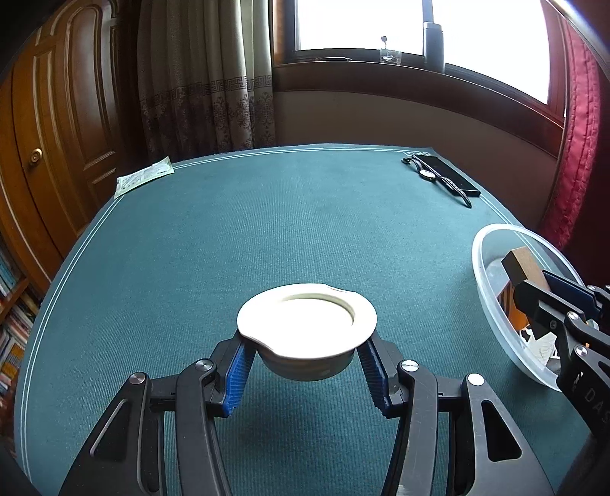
Question: Along the viewing direction, how far away is the small ceramic cup at (x=307, y=332)? Give it in cm. Reply in plain English.
Answer: Its depth is about 9.6 cm.

Question: distance from the green table at (x=267, y=229) to the small ceramic cup at (x=307, y=332)? Give it in cm. Reply in plain English.
Answer: Just about 18.6 cm.

Question: Pick the nearer of the spot at (x=268, y=363) and the spot at (x=500, y=254). Reply in plain English.
Answer: Pretty sure it's the spot at (x=268, y=363).

